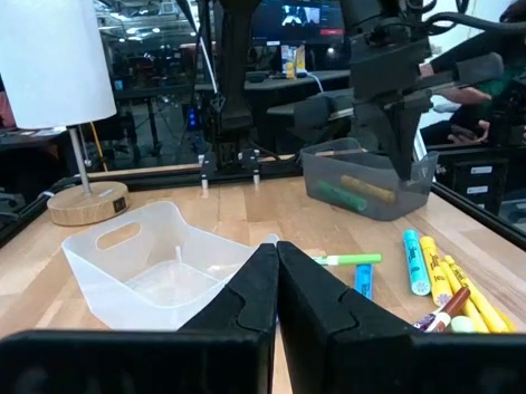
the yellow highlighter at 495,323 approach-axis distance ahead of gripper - 16.3 cm
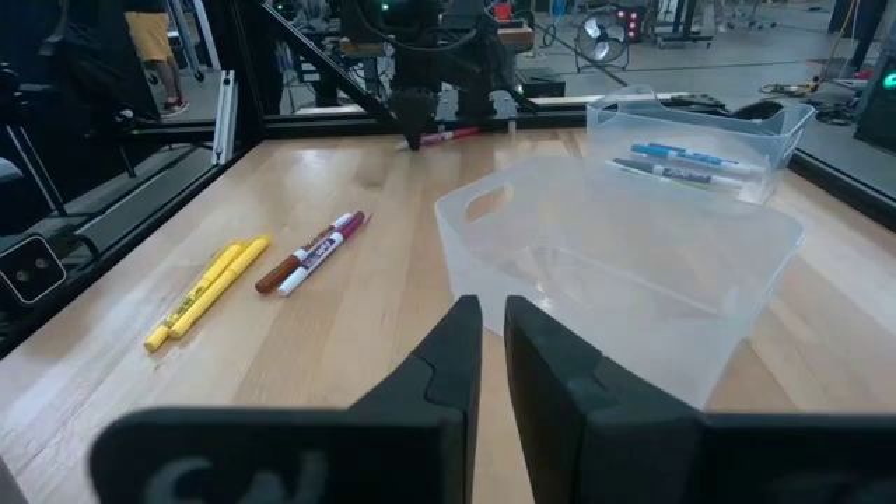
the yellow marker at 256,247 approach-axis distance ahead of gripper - 30.1 cm
